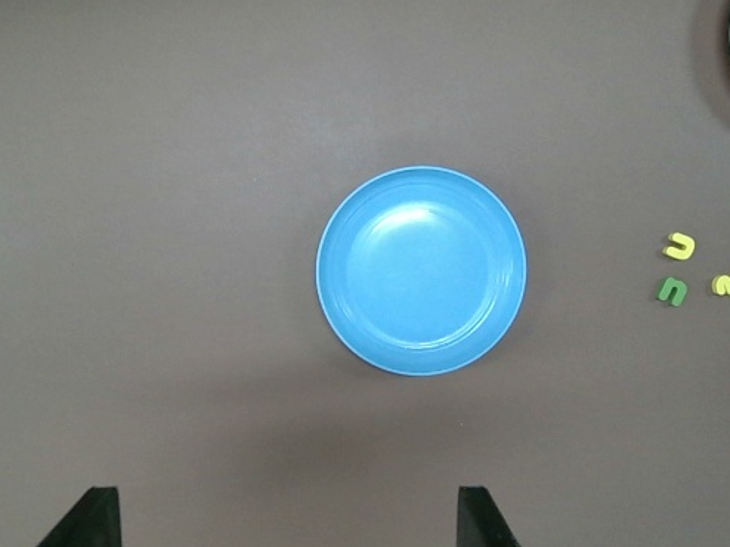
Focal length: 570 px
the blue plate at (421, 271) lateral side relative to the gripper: right
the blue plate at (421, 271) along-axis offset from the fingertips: 39.6 cm
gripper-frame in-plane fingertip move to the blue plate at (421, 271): right: 10.2 cm and up: 3.9 cm
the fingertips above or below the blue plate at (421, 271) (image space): below
